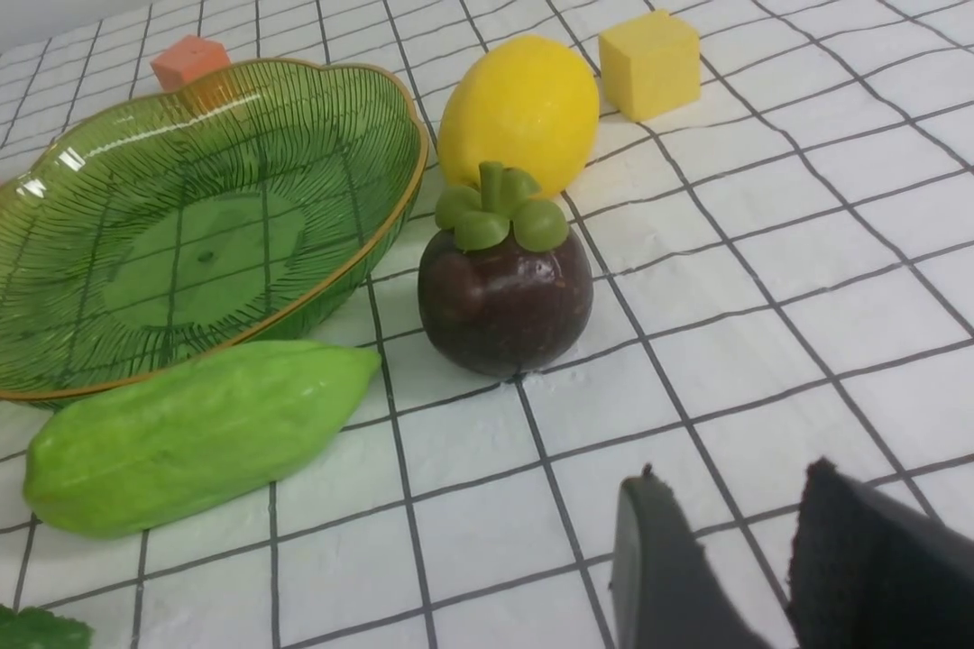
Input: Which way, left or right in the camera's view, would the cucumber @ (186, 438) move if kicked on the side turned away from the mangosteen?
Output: right
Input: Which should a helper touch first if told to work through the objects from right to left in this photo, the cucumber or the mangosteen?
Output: the mangosteen
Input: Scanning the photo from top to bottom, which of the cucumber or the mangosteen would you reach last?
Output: the cucumber
